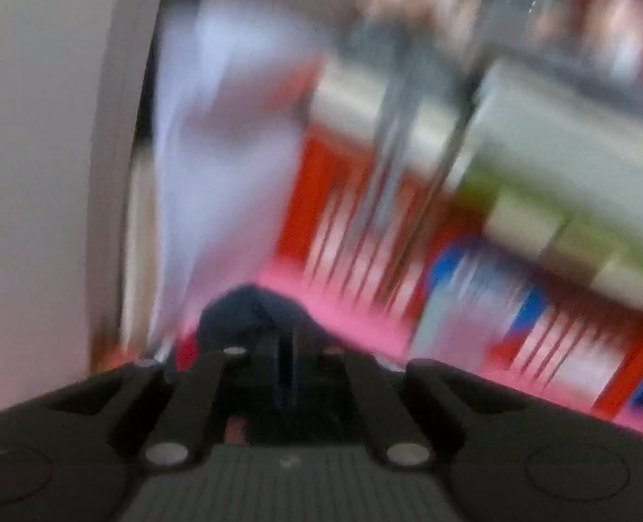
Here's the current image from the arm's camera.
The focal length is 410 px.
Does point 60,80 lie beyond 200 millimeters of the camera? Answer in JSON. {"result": false}
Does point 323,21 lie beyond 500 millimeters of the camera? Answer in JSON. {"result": false}
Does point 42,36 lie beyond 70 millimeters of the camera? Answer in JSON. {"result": true}
